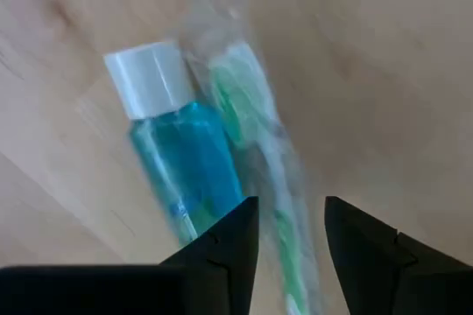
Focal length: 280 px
The TCP must translate sideways to align with the white cap at column 151, row 80, by 0.050 m to the left.
Lining up the fingers on the wrapped green toothbrush at column 255, row 157 means moving them 0.014 m to the left and 0.015 m up.
The white cap at column 151, row 80 sits 0.100 m from the camera.
The along-axis distance from the fingertips to the wrapped green toothbrush at column 255, row 157 works out to 0.016 m.
